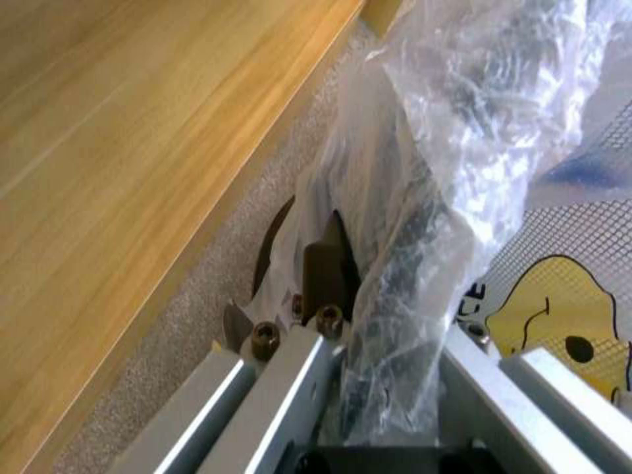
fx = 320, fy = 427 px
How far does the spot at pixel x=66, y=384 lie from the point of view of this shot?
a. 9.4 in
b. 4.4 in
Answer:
a. 9.4 in
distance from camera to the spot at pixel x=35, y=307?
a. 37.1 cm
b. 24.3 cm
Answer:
b. 24.3 cm
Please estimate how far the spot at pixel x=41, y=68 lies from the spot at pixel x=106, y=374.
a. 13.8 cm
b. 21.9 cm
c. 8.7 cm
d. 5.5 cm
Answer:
b. 21.9 cm
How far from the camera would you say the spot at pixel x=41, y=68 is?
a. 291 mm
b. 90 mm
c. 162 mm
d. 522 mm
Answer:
a. 291 mm
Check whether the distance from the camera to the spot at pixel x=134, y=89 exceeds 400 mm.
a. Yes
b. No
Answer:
b. No
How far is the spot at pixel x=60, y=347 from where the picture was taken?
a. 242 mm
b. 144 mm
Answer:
a. 242 mm
